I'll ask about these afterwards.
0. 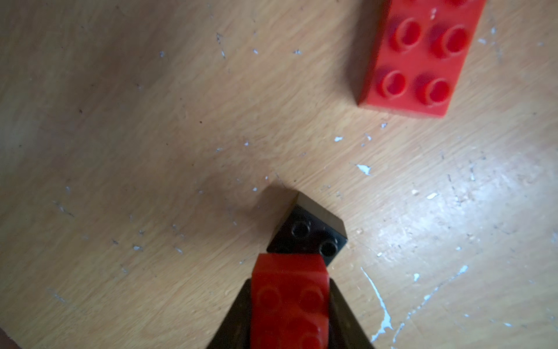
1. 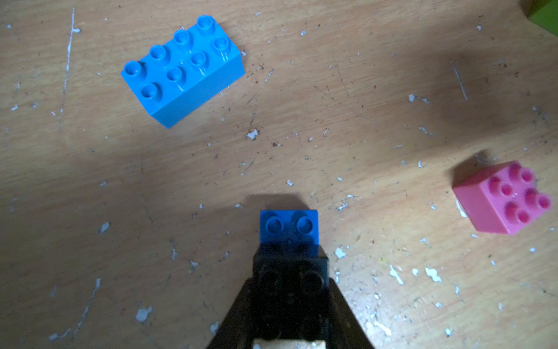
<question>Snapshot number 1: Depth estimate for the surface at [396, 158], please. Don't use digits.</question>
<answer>Thirteen centimetres.</answer>
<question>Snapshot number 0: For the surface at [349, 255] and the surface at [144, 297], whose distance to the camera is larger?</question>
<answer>The surface at [144, 297].</answer>
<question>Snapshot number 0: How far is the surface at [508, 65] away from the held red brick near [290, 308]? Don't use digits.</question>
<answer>Fourteen centimetres.</answer>
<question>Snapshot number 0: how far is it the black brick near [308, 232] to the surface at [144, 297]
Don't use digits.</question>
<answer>Fifteen centimetres.</answer>
